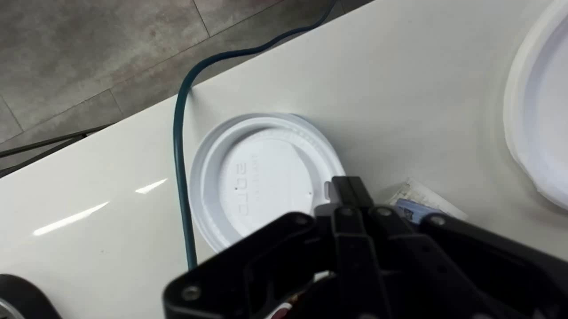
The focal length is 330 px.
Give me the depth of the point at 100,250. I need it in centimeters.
Approximately 40.7 centimeters.
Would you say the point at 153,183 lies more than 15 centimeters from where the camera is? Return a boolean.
True
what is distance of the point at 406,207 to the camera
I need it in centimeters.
Somewhere near 27.7 centimeters.
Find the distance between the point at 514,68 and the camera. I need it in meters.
Somewhere near 0.270 meters.
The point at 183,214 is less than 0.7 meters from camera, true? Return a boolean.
True
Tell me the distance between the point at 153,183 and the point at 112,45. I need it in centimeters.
Just about 113.9 centimeters.
